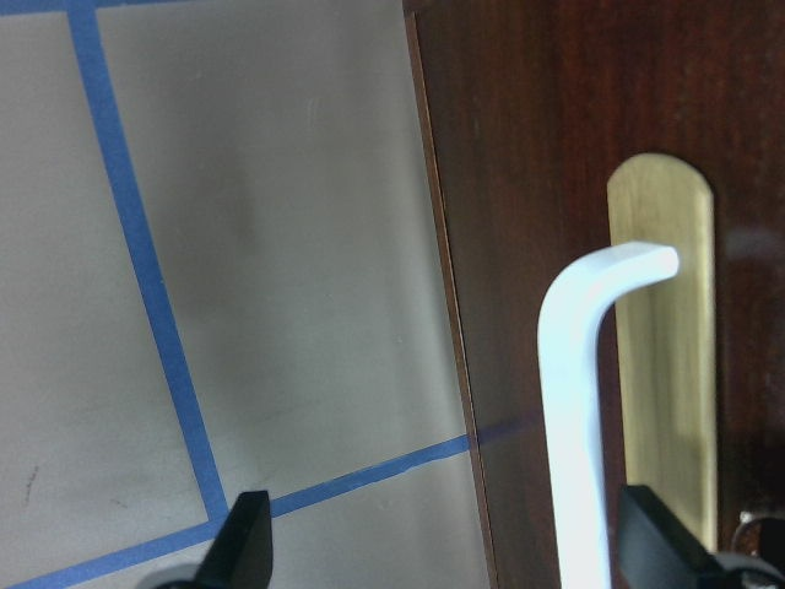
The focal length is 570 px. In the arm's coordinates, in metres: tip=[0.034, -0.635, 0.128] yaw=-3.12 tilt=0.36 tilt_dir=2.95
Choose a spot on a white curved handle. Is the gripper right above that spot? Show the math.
White curved handle: pixel (578, 416)
Spot straight below the gripper: (331, 367)
Offset right in the picture ~ 0.022 m
Offset up in the picture ~ 0.034 m (as if seen from straight overhead; perspective puts the point's pixel below the landing spot)
Picture right, in the arm's axes = (cos(yaw), sin(yaw)) = (cos(-3.12), sin(-3.12)) = (-1.000, -0.022)
Picture up, in the arm's axes = (-sin(yaw), cos(yaw)) = (0.022, -1.000)
Move = offset right * picture right + offset up * picture up = 0.022 * (-1.000, -0.022) + 0.034 * (0.022, -1.000) = (-0.021, -0.034) m
Target = tip + move = (0.034, -0.635) + (-0.021, -0.034) = (0.013, -0.669) m
Distance to move = sqrt((-0.021)**2 + (-0.034)**2) = 0.040 m
Lined up (within 0.02 m)? 0.040 >= 0.02, so no
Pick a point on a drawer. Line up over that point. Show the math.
Drawer: pixel (529, 147)
Spot straight below the gripper: (331, 367)
Offset right in the picture ~ 0.047 m
Offset up in the picture ~ 0.099 m
Picture right, in the arm's axes = (cos(yaw), sin(yaw)) = (cos(-3.12), sin(-3.12)) = (-1.000, -0.022)
Picture up, in the arm's axes = (-sin(yaw), cos(yaw)) = (0.022, -1.000)
Move = offset right * picture right + offset up * picture up = 0.047 * (-1.000, -0.022) + 0.099 * (0.022, -1.000) = (-0.045, -0.100) m
Target = tip + move = (0.034, -0.635) + (-0.045, -0.100) = (-0.011, -0.735) m
Distance to move = sqrt((-0.045)**2 + (-0.100)**2) = 0.110 m
Lined up before moving (within 0.02 m)? 0.110 >= 0.02, so no
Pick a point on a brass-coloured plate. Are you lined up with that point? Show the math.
Brass-coloured plate: pixel (662, 367)
Spot straight below the gripper: (331, 367)
Offset right in the picture ~ 0.049 m
Offset up in the picture ~ 0.041 m
Picture right, in the arm's axes = (cos(yaw), sin(yaw)) = (cos(-3.12), sin(-3.12)) = (-1.000, -0.022)
Picture up, in the arm's axes = (-sin(yaw), cos(yaw)) = (0.022, -1.000)
Move = offset right * picture right + offset up * picture up = 0.049 * (-1.000, -0.022) + 0.041 * (0.022, -1.000) = (-0.048, -0.042) m
Target = tip + move = (0.034, -0.635) + (-0.048, -0.042) = (-0.014, -0.677) m
Distance to move = sqrt((-0.048)**2 + (-0.042)**2) = 0.064 m
Lined up (within 0.02 m)? 0.064 >= 0.02, so no
